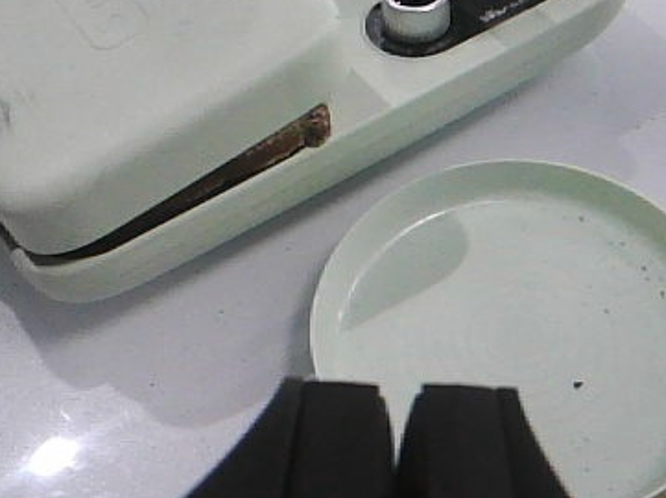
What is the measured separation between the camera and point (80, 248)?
0.386 metres

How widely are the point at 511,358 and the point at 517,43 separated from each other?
0.521ft

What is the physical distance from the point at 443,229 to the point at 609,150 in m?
0.106

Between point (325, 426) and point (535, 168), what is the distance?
1.166 ft

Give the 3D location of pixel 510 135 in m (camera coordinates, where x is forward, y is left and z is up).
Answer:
(0.482, -0.096, 0.061)

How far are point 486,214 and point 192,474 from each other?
184mm

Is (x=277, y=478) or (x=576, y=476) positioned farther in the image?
(x=576, y=476)

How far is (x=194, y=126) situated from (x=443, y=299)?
0.454 ft

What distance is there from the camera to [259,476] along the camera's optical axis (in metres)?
0.091

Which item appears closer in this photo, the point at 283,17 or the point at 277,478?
the point at 277,478

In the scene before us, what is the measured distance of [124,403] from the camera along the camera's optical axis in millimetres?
408

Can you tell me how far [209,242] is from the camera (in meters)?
0.418

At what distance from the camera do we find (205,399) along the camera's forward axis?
1.331 feet

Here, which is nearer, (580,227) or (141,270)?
(141,270)

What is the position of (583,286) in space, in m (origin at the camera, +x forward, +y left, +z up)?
(0.415, -0.117, -0.018)

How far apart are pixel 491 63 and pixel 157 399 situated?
22.4 cm

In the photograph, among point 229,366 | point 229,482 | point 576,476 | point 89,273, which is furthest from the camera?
point 229,366

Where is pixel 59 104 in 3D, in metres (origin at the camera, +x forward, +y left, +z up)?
(0.376, 0.109, 0.058)

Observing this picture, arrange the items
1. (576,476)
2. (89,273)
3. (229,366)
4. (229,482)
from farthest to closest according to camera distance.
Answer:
(229,366), (89,273), (576,476), (229,482)

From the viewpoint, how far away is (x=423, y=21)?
1.425 ft

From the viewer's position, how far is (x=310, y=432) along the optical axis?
10.2cm

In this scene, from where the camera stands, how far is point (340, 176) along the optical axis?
43.7cm

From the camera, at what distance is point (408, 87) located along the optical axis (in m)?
0.429
